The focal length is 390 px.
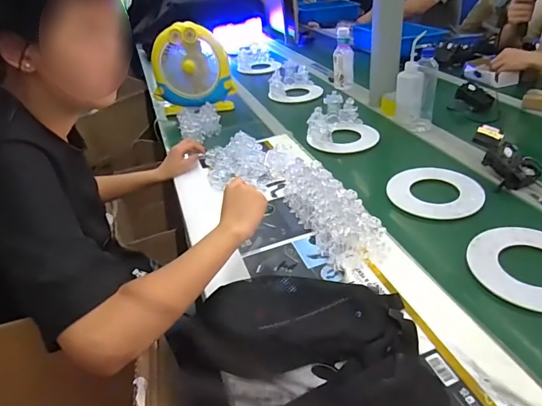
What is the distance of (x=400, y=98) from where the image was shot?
3.616ft

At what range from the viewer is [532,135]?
169.7 cm

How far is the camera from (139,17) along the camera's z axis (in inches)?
91.14

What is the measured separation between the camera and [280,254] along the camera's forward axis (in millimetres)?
697

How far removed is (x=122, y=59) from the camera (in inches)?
23.99

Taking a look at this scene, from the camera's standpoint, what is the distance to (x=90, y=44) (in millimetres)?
540

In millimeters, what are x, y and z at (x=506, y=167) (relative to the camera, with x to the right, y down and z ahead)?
(492, -74, 783)

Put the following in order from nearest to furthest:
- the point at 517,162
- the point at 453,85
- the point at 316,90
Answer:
the point at 517,162
the point at 453,85
the point at 316,90

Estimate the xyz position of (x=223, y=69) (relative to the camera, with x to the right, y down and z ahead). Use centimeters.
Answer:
(-15.0, -42.7, 128.3)

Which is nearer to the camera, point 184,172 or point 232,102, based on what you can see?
point 184,172

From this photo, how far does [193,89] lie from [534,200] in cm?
103.2

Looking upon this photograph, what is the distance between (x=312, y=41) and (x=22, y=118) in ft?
6.18

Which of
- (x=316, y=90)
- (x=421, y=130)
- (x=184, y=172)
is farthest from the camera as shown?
(x=316, y=90)

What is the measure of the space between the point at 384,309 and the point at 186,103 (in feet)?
3.33

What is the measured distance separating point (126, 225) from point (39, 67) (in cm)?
99.4

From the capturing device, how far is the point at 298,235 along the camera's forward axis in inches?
28.83

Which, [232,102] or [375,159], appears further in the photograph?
[232,102]

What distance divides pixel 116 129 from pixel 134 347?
5.833 ft

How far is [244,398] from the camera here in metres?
0.49

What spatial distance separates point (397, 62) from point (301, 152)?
458mm

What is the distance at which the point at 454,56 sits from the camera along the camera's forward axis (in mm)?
1544

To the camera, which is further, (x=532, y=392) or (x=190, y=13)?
(x=190, y=13)

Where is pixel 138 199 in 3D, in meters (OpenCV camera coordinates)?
(-0.475, -0.011, 1.476)
